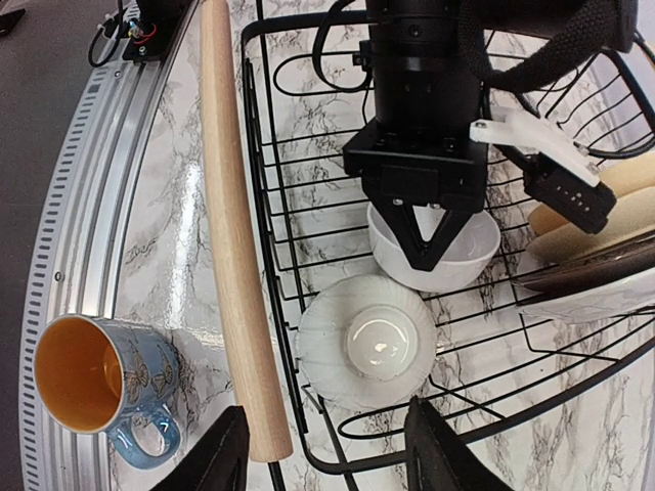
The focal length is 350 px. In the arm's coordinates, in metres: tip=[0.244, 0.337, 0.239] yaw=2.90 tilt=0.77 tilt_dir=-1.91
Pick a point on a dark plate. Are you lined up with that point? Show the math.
Dark plate: at (592, 275)
Where the gripper would land if lowered straight down: (303, 377)
Error right in the image ≈ 0.197 m
Error up in the image ≈ 0.056 m
Image right, in the arm's axes = (cos(yaw), sin(yaw)) = (cos(2.90), sin(2.90)) = (-0.971, 0.239)
Image up, in the arm's axes = (-sin(yaw), cos(yaw)) = (-0.239, -0.971)
Move = error right * image right + error up * image up = 0.197 * (-0.971, 0.239) + 0.056 * (-0.239, -0.971) = (-0.205, -0.007) m
Goal = tip + move = (0.244, 0.337) + (-0.205, -0.007) = (0.039, 0.330) m
Length of the move = sqrt((-0.205)^2 + (-0.007)^2) = 0.205 m
Lined up (within 0.02 m)? 0.205 >= 0.02, so no
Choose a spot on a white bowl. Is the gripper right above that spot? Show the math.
White bowl: at (366, 332)
Where the gripper would land if lowered straight down: (303, 377)
Error right in the image ≈ 0.043 m
Error up in the image ≈ 0.031 m
Image right, in the arm's axes = (cos(yaw), sin(yaw)) = (cos(2.90), sin(2.90)) = (-0.971, 0.239)
Image up, in the arm's axes = (-sin(yaw), cos(yaw)) = (-0.239, -0.971)
Move = error right * image right + error up * image up = 0.043 * (-0.971, 0.239) + 0.031 * (-0.239, -0.971) = (-0.049, -0.020) m
Goal = tip + move = (0.244, 0.337) + (-0.049, -0.020) = (0.195, 0.317) m
Length of the move = sqrt((-0.049)^2 + (-0.020)^2) = 0.053 m
Lined up (within 0.02 m)? 0.053 >= 0.02, so no
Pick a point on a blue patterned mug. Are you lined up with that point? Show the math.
Blue patterned mug: at (107, 372)
Where the gripper would land if lowered straight down: (303, 377)
Error right in the image ≈ -0.187 m
Error up in the image ≈ -0.013 m
Image right, in the arm's axes = (cos(yaw), sin(yaw)) = (cos(2.90), sin(2.90)) = (-0.971, 0.239)
Image up, in the arm's axes = (-sin(yaw), cos(yaw)) = (-0.239, -0.971)
Move = error right * image right + error up * image up = -0.187 * (-0.971, 0.239) + (-0.013) * (-0.239, -0.971) = (0.185, -0.032) m
Goal = tip + move = (0.244, 0.337) + (0.185, -0.032) = (0.429, 0.305) m
Length of the move = sqrt(0.185^2 + (-0.032)^2) = 0.188 m
Lined up (within 0.02 m)? 0.188 >= 0.02, so no
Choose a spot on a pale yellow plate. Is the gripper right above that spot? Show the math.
Pale yellow plate: at (565, 244)
Where the gripper would land if lowered straight down: (303, 377)
Error right in the image ≈ 0.214 m
Error up in the image ≈ 0.090 m
Image right, in the arm's axes = (cos(yaw), sin(yaw)) = (cos(2.90), sin(2.90)) = (-0.971, 0.239)
Image up, in the arm's axes = (-sin(yaw), cos(yaw)) = (-0.239, -0.971)
Move = error right * image right + error up * image up = 0.214 * (-0.971, 0.239) + 0.090 * (-0.239, -0.971) = (-0.229, -0.036) m
Goal = tip + move = (0.244, 0.337) + (-0.229, -0.036) = (0.015, 0.301) m
Length of the move = sqrt((-0.229)^2 + (-0.036)^2) = 0.232 m
Lined up (within 0.02 m)? 0.232 >= 0.02, so no
